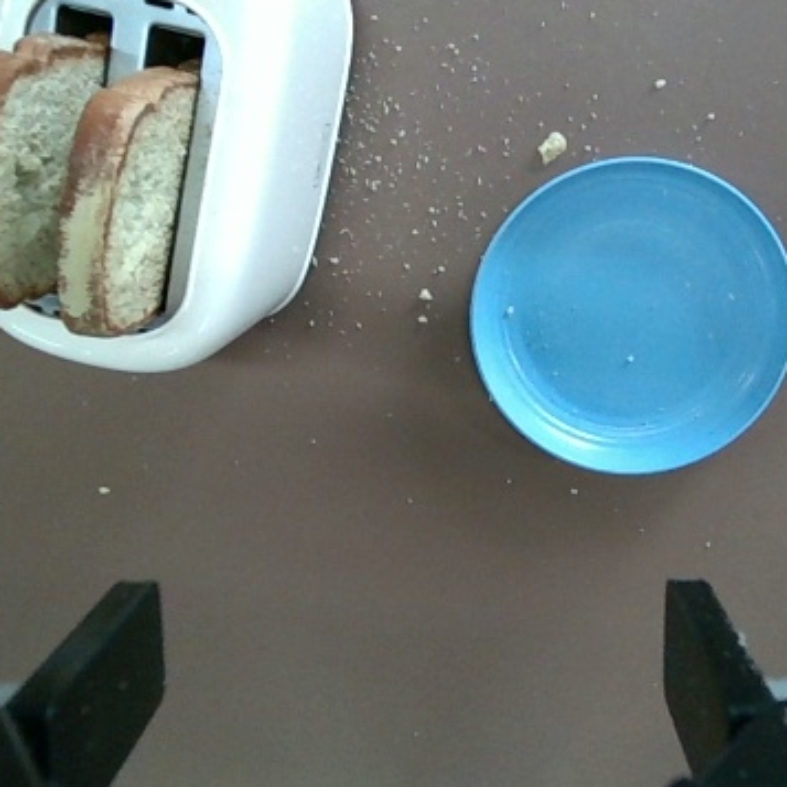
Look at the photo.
is the slice on the right or left of the robot hand in this shot?
=> left
Toward the slice: does the blue plate at 635,287 go closer to the camera or farther from the camera?
=> closer
The blue plate at 635,287 is the target. Which way does the slice have to move in the image to reach it, right or left?
=> right
Ignoring left and right, is the slice up or down from the blue plate at 635,287 in the picture?
=> up
